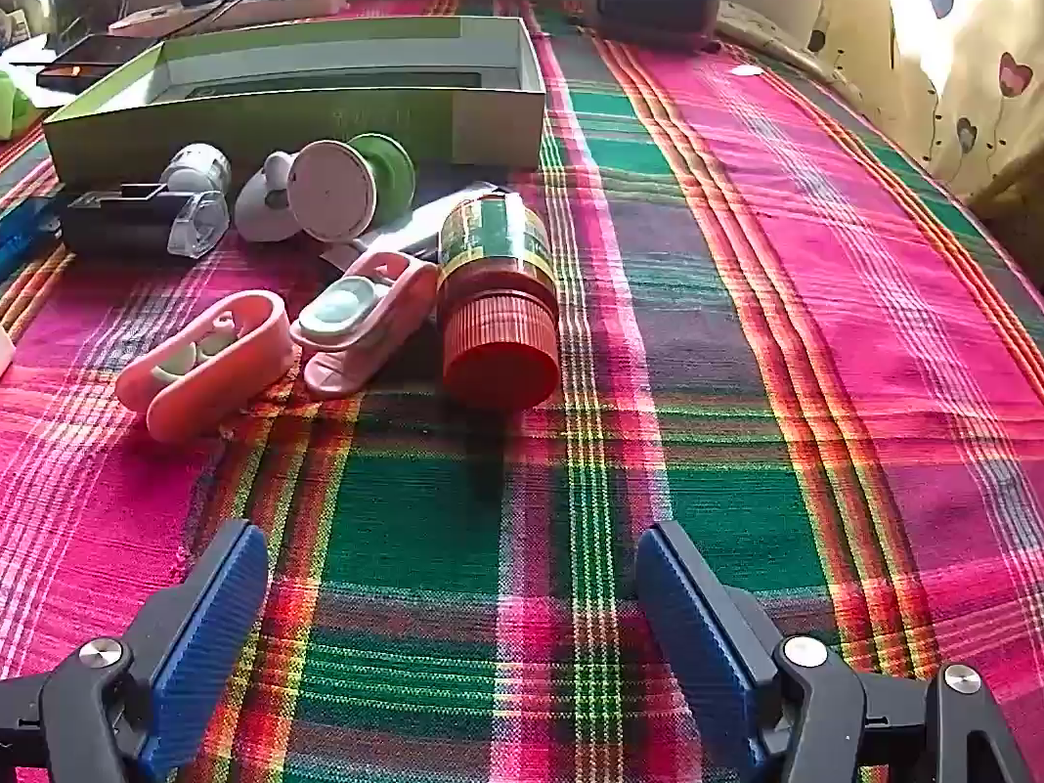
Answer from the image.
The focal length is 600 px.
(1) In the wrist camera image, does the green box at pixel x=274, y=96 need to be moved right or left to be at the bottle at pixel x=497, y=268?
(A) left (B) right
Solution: B
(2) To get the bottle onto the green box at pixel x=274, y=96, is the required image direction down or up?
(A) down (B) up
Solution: B
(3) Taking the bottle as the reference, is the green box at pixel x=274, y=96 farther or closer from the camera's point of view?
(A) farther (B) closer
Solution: A
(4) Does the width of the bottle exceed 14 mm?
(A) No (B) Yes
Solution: B
